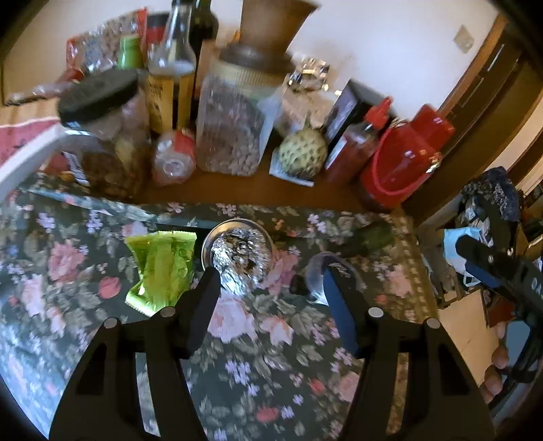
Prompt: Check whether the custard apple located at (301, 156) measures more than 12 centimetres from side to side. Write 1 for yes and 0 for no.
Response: 0

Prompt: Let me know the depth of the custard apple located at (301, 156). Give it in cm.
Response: Somewhere near 27.9 centimetres.

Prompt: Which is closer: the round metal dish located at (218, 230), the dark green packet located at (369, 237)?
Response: The round metal dish, by the look of it.

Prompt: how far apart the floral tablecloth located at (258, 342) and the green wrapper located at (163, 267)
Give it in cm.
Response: About 12.0 centimetres.

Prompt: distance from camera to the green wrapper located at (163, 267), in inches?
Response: 7.1 inches from the camera.

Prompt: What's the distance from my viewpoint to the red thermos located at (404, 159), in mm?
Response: The red thermos located at (404, 159) sits about 259 millimetres away.

